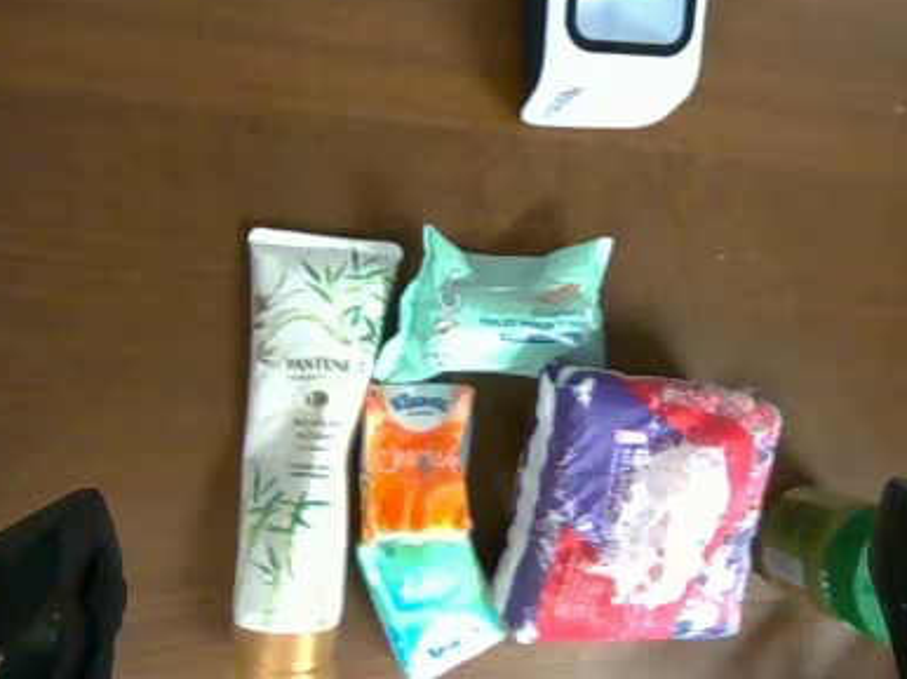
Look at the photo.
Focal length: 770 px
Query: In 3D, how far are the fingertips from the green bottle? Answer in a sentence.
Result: I'd put it at 0.382 meters.
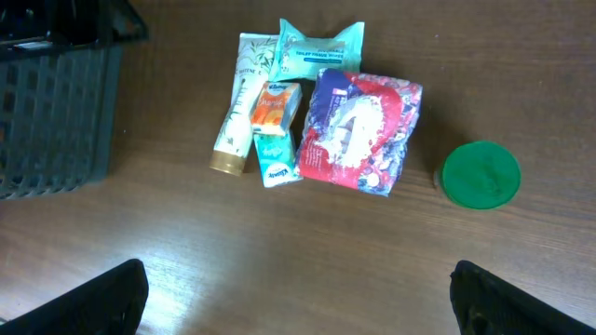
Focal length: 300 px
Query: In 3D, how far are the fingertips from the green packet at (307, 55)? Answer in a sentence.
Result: I'd put it at 0.344 meters.
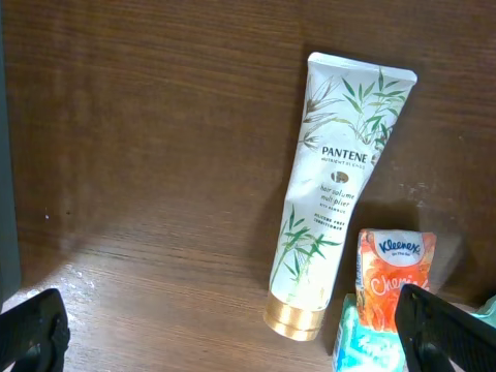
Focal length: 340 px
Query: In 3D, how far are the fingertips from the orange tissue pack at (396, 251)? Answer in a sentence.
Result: I'd put it at 0.198 meters.
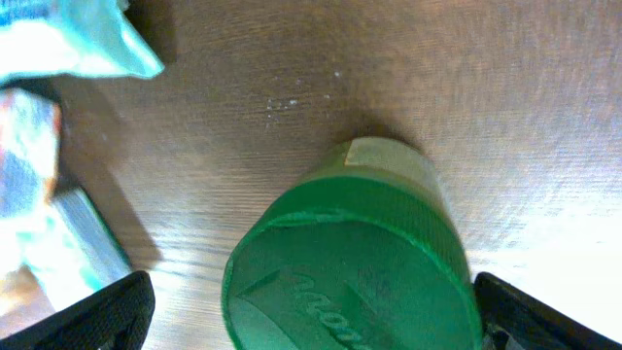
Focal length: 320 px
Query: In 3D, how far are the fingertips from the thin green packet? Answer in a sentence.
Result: I'd put it at 0.145 meters.
